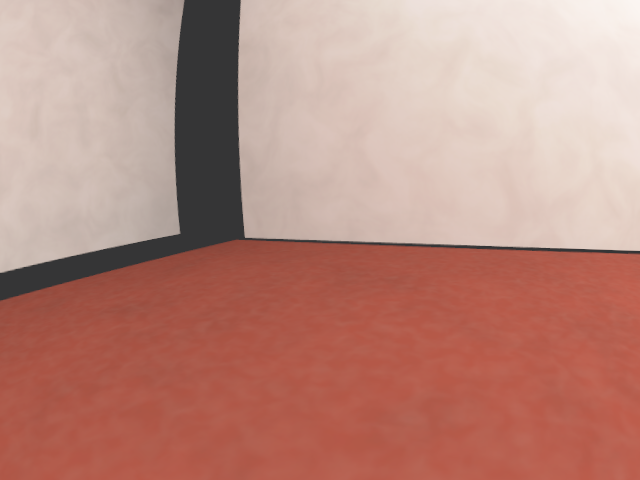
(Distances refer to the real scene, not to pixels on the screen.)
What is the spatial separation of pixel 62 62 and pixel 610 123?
3918mm

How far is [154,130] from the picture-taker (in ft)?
8.082

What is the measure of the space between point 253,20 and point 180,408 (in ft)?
8.571

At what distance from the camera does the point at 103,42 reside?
1.747 metres

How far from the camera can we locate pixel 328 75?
1725 millimetres

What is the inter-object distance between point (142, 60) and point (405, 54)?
8.184ft

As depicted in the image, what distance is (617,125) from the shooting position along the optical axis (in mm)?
940

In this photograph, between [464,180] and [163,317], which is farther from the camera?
[464,180]

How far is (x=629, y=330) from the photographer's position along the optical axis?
1.278 ft

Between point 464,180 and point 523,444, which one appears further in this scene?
point 464,180

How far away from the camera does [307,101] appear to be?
182.8 centimetres

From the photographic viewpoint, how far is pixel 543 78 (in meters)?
1.120

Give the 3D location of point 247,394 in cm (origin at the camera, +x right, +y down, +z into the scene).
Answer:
(-11.9, 25.3, 42.5)

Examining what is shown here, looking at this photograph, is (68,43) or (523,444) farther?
(68,43)

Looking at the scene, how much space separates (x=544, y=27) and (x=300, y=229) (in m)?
2.102

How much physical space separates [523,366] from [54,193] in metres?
2.834

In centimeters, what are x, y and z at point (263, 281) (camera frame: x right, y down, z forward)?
(-21.0, 15.4, 107.0)

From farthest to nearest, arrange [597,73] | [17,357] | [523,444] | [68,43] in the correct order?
[68,43]
[597,73]
[17,357]
[523,444]

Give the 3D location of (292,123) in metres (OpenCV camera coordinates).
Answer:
(-0.190, -0.803, 1.910)

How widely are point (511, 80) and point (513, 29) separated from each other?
0.351 metres

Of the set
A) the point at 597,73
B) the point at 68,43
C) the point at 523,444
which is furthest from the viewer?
the point at 68,43

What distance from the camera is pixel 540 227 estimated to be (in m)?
1.294

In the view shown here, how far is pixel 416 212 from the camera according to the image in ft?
5.342
